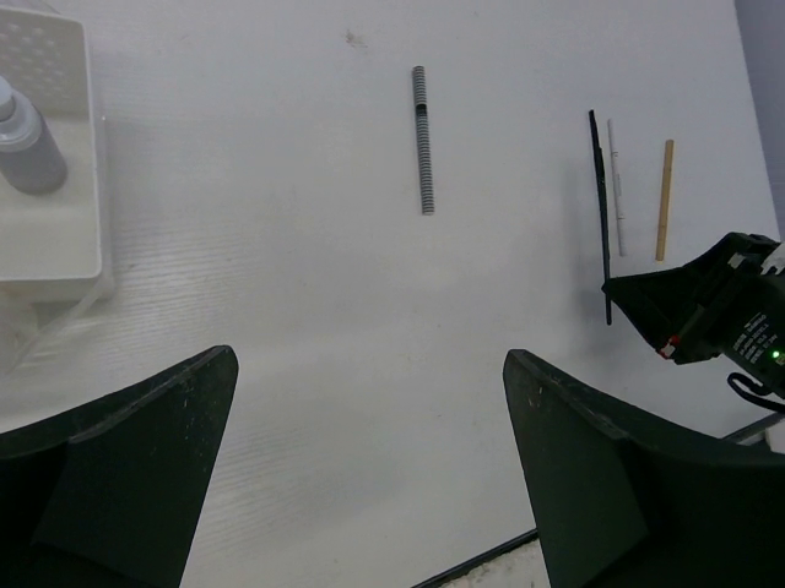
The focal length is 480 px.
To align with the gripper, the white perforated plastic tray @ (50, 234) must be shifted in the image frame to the right.
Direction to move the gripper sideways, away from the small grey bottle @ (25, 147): right.
